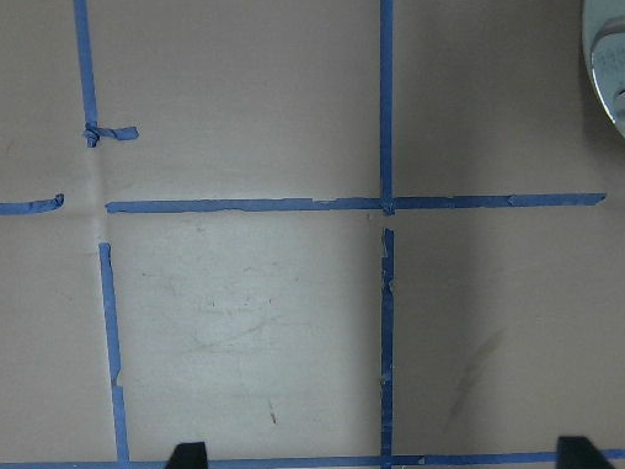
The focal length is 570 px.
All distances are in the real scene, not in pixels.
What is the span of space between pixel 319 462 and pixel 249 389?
95mm

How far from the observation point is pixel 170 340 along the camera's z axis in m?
0.504

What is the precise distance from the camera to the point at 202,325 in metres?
0.501

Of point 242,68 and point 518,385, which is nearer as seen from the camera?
point 242,68

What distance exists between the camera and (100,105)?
1.542 feet

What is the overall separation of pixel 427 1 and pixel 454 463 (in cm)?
40.4

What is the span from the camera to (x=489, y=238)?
0.481 meters

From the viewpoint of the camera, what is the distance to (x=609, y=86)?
1.285 feet

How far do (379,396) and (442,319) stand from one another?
9.1cm

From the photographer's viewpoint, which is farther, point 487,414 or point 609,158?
point 487,414

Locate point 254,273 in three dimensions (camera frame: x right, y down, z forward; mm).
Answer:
(-50, 34, 492)

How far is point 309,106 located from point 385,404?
0.888 ft

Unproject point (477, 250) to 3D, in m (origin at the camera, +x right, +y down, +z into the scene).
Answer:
(0.142, 0.014, 0.483)

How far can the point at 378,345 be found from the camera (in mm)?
501

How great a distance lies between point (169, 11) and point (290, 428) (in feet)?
1.212

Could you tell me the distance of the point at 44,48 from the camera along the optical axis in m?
0.463

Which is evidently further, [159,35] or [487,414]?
[487,414]

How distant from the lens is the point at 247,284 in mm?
494

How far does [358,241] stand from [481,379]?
0.169 m

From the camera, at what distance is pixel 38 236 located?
1.610 feet

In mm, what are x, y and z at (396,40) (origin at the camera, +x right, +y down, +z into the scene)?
(67, -155, 455)
